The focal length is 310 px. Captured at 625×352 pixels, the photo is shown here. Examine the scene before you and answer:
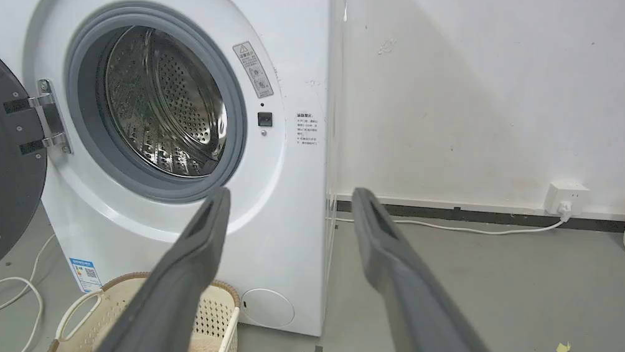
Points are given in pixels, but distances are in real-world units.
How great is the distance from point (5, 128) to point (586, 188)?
1406 millimetres

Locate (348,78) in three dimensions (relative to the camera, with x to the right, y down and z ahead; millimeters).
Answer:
(104, -289, 929)

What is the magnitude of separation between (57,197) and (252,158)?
1.461 feet

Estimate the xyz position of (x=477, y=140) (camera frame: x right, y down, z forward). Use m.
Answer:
(0.486, -0.106, 0.958)

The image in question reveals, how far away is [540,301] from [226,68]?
2.876 ft

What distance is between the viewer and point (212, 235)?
0.287 feet

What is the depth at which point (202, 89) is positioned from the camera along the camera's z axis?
2.512 ft

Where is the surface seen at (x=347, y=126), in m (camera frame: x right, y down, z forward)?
(0.107, -0.157, 0.990)

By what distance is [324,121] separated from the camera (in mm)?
436

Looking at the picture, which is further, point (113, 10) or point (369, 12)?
point (369, 12)

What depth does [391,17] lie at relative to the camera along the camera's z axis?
845 millimetres

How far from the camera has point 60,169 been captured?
558 millimetres

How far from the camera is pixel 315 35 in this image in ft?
1.283

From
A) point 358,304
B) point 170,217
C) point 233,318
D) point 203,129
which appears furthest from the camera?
point 203,129

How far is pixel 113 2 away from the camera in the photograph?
1.402 ft

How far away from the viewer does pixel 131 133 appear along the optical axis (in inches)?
25.06

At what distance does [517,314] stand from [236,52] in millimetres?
819

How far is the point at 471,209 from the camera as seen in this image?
1050 mm

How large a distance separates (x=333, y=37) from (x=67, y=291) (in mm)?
908

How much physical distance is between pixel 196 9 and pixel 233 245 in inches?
15.30

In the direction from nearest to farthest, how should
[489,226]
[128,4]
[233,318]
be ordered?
[128,4] < [233,318] < [489,226]

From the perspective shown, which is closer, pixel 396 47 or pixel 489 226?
pixel 396 47

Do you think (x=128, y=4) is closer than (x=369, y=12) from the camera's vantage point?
Yes
